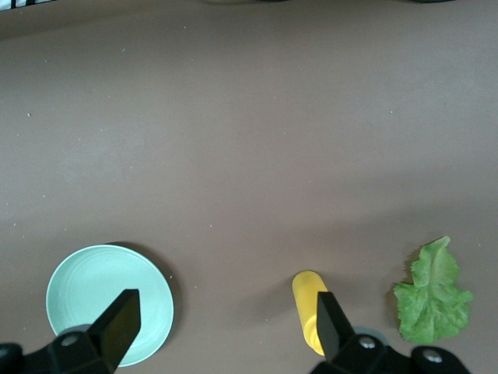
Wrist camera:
Input: How big is the gap between the gripper tips and the plate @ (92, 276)?
Output: about 400 mm
Input: lateral/vertical alignment correction for the green lettuce leaf
Output: right by 295 mm, down by 161 mm
Input: teleop check: sideways distance from claw to the yellow squeeze bottle?
Output: right by 95 mm
Input: If we only count the gripper's forward direction, how far is the yellow squeeze bottle from the fingertips?
Output: about 250 mm
Input: How much farther forward along the gripper's axis is the green lettuce leaf than the fingertips?
Output: about 278 mm
